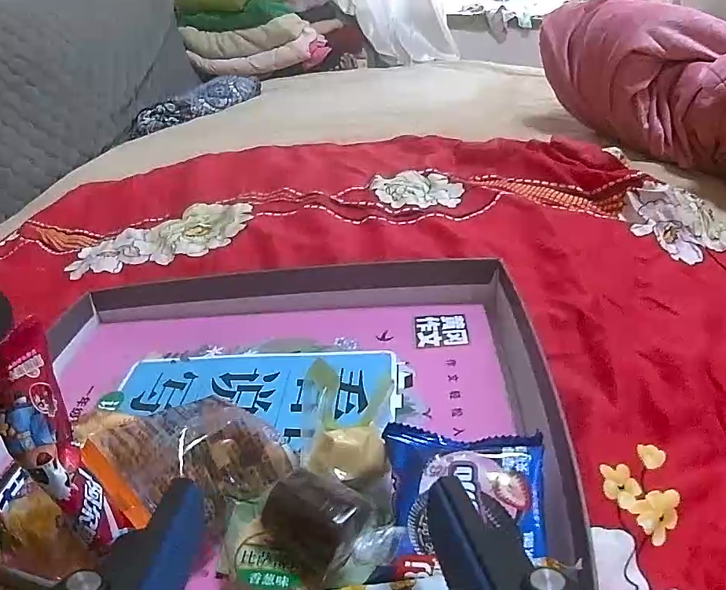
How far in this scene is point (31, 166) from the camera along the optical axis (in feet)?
2.67

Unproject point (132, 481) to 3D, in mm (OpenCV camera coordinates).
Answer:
(-86, 68, 156)

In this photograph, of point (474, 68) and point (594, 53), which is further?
point (474, 68)

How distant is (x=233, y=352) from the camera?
0.947 ft

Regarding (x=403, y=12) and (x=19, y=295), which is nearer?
(x=19, y=295)

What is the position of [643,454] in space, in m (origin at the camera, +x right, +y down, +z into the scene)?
(0.137, 0.070, 0.194)

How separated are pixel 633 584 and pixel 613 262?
258mm

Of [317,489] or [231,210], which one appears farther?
[231,210]

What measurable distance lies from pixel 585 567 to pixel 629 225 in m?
0.36

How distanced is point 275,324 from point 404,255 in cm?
11.9

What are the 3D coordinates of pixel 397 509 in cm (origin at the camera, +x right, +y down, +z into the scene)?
(1.3, 7.2, 15.2)

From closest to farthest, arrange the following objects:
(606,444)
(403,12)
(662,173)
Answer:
(606,444)
(662,173)
(403,12)

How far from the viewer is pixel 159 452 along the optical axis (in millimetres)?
163

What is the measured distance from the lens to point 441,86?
1.15 meters

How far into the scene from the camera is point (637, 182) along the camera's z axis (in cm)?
41.1

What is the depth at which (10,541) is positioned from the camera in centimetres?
15.1

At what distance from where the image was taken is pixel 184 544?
9.0 centimetres

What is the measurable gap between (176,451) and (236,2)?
1.89 m

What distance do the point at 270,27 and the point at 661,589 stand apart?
6.429ft

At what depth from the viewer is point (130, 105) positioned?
119.1 cm

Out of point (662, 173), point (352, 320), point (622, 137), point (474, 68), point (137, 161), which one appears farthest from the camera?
point (474, 68)

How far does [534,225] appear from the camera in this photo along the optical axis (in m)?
0.39
